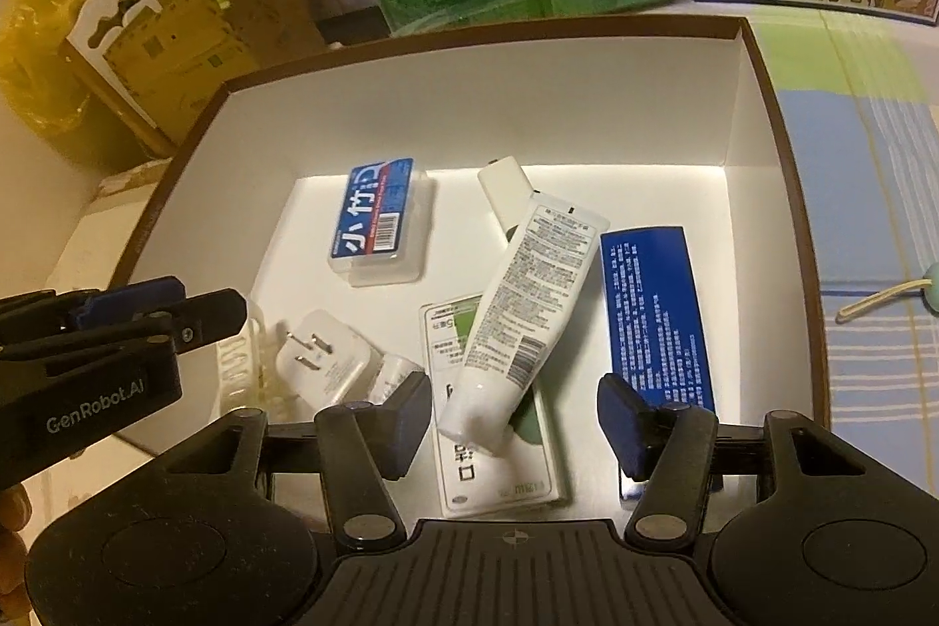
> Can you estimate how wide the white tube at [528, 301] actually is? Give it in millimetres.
40 mm
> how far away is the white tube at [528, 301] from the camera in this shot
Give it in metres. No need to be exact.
0.24 m
